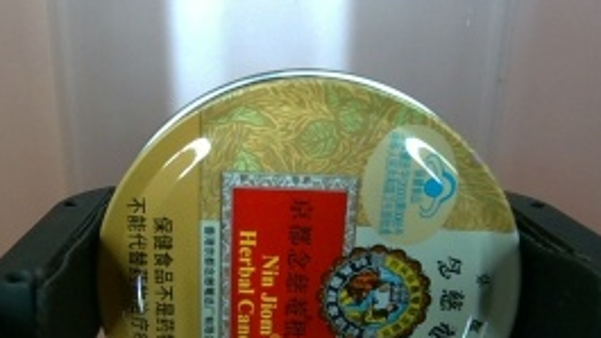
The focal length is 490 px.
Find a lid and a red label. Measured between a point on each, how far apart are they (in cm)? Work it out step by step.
Lid: pixel (309, 250), depth ≈ 7.1 cm
Red label: pixel (286, 221), depth ≈ 7.0 cm
Offset in the image plane ≈ 0.5 cm
Depth offset = 7.1 − 7.0 = 0.1 cm
Distance = √(offset in the image plane² + depth offset²) = √(0.5² + 0.1²) = 0.5 cm
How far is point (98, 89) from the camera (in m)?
0.159
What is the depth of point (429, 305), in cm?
7.3
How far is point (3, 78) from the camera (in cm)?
15.8
